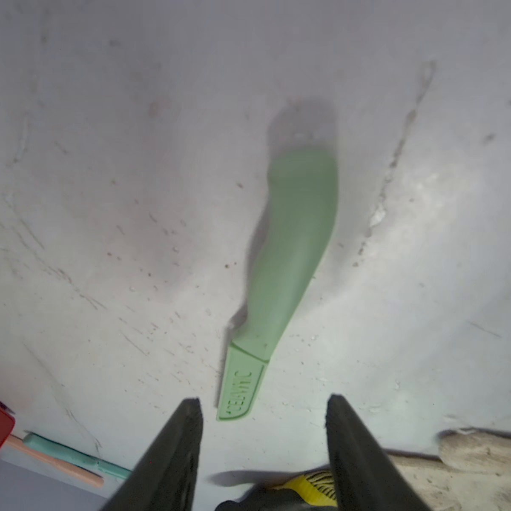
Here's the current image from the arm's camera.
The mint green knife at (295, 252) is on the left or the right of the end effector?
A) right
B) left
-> A) right
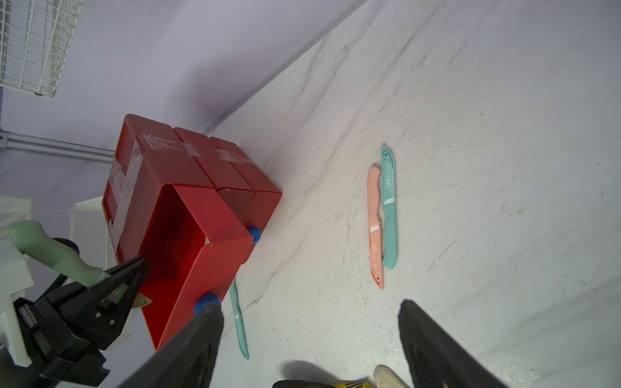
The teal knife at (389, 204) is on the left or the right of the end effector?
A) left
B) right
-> B) right
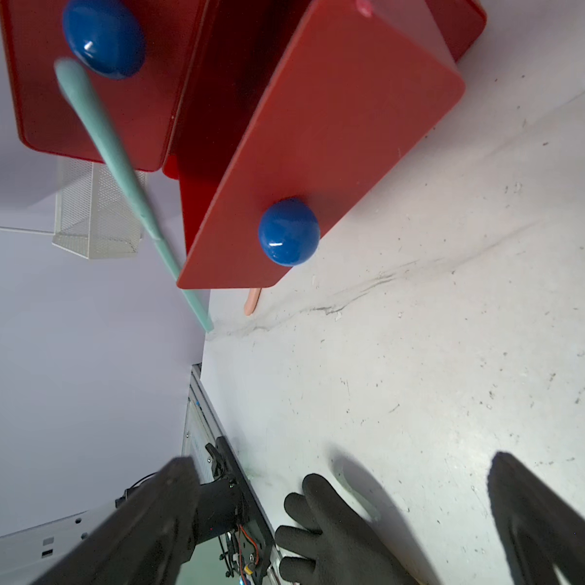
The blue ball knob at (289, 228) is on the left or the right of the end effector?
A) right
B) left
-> B) left
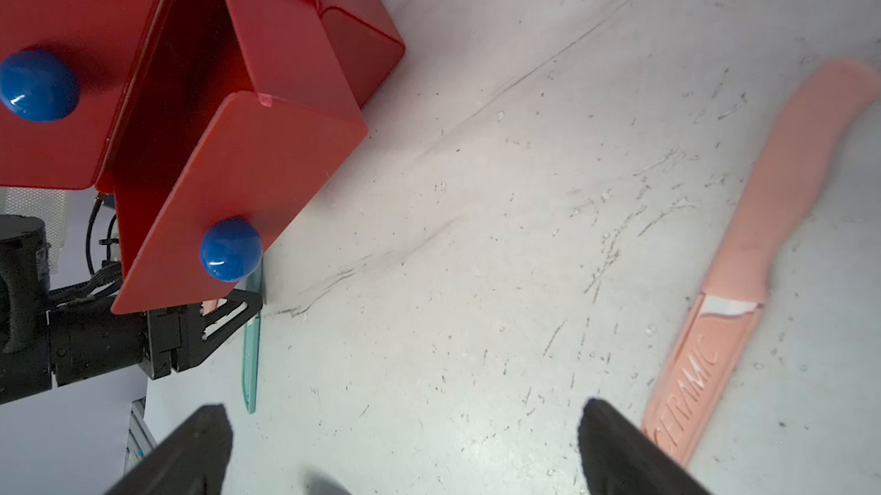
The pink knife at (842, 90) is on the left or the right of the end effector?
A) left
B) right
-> B) right
